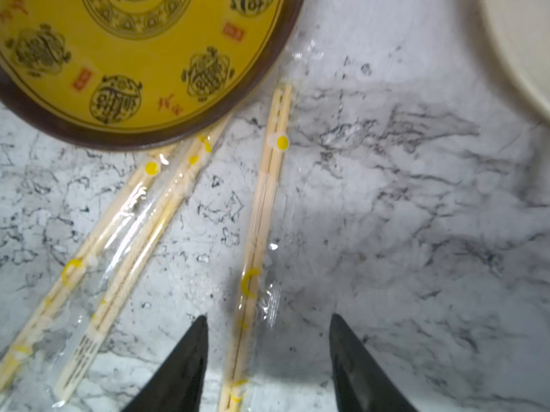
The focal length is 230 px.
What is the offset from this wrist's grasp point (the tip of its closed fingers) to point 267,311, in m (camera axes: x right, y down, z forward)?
(-0.002, -0.001, 0.016)

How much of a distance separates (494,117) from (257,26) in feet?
0.365

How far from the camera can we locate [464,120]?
0.105 meters

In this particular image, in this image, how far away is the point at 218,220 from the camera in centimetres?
11.0

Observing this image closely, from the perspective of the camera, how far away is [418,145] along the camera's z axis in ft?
0.348

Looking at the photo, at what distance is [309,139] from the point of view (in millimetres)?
107

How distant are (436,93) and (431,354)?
0.368ft

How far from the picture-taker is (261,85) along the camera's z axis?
10.5cm

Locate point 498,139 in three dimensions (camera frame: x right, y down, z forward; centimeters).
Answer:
(10.0, -2.8, 10.4)

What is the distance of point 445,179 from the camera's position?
0.350ft

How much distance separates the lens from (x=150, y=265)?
11.2 centimetres

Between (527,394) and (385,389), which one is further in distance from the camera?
(527,394)

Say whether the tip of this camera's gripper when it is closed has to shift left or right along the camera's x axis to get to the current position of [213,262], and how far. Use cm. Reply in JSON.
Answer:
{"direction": "left", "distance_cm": 2.8}

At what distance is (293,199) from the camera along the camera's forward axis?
0.109 meters

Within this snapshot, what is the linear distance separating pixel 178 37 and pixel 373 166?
10.5cm

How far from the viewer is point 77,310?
0.373 ft

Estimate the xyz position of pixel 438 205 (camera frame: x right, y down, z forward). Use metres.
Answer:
(0.075, 0.000, 0.107)

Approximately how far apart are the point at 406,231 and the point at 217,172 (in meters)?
0.092

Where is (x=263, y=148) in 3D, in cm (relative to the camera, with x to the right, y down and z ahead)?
(-0.5, -2.5, 10.6)

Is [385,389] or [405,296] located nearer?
[385,389]

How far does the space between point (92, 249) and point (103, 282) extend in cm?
1.6

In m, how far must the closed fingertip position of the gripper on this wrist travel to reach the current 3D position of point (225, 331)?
0.029

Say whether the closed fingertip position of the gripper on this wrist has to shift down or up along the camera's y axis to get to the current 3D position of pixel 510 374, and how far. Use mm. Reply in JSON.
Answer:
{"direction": "down", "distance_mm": 24}

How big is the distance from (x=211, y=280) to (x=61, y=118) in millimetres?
93
